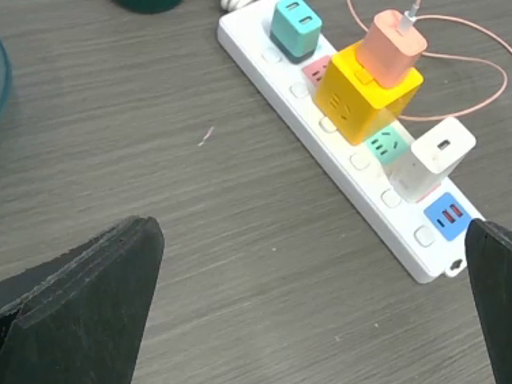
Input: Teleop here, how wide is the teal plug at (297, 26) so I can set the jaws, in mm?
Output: The true width of the teal plug at (297, 26) is 49 mm.
